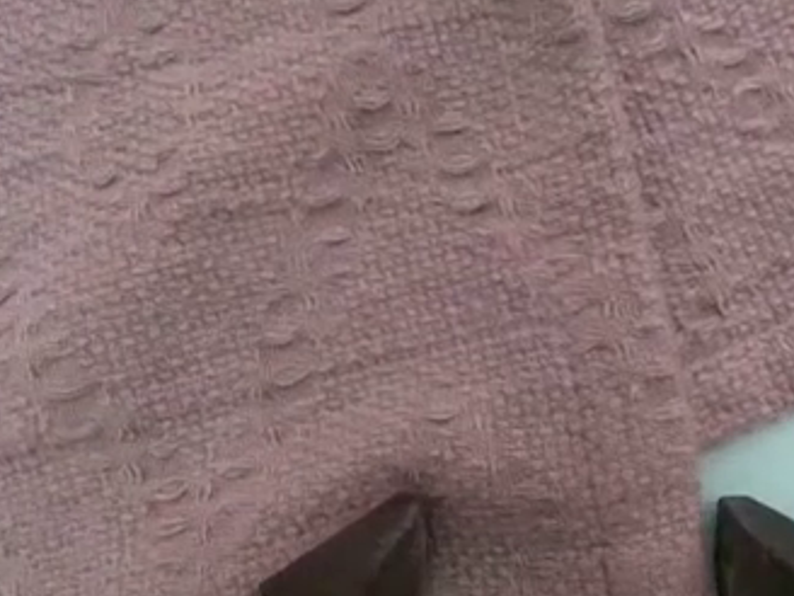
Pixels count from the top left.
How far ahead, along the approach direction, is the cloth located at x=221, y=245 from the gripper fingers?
21mm
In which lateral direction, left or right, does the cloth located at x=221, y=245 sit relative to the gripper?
left
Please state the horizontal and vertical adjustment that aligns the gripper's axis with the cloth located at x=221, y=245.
left: 51mm; up: 36mm
